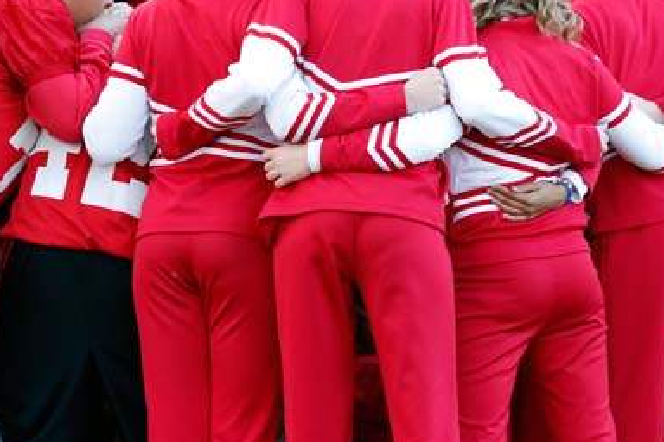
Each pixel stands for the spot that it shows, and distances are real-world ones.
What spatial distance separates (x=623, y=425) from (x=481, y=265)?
76cm

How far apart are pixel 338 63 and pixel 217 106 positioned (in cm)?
30

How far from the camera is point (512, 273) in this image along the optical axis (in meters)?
9.71

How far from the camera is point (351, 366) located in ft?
32.0

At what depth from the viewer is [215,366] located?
9971mm

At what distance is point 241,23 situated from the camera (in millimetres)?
9875

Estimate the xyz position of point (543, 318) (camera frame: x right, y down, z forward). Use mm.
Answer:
(495, 228, 9775)

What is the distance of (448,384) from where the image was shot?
9.57 metres

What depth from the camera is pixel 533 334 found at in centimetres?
981

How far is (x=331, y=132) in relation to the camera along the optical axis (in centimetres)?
954

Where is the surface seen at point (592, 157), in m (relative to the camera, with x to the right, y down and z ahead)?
(0.61, -0.15, 9.77)

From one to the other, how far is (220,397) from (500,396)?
0.69 meters

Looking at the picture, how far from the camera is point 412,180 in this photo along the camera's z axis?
954 centimetres

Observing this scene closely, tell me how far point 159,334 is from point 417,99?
96 centimetres

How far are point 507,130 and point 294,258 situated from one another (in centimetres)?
57

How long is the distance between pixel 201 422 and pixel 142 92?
0.81 meters

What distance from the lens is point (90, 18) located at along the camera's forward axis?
1061 cm

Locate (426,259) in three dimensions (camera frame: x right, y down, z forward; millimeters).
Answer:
(213, 88, 9447)
